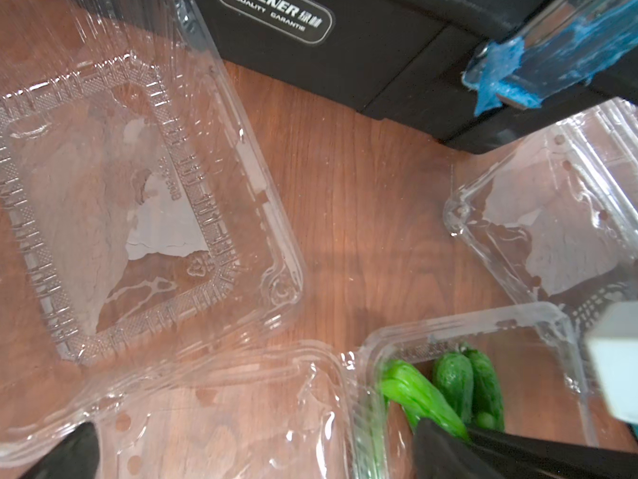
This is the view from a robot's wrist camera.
Am I right that the spot at (424,218) is closer to the camera than the empty container at (269,192), or not?
No.
Compute the depth of the spot at (480,372) in camera coordinates. Reply in plain English.
I'd estimate 21.2 centimeters.
What depth does the camera see the spot at (332,293) at? Reply in plain English.
Depth: 20.2 centimeters.
Can you tell how far the spot at (619,67) is from the camera? Reply in plain English.
It's about 16.5 centimeters away.
So how far away from us is the spot at (177,450) in this picture? Reply in plain English.
It's 15.1 centimeters away.
How far is the spot at (107,59) from me, looking through this camera? Reply in plain English.
It's 16.6 centimeters away.
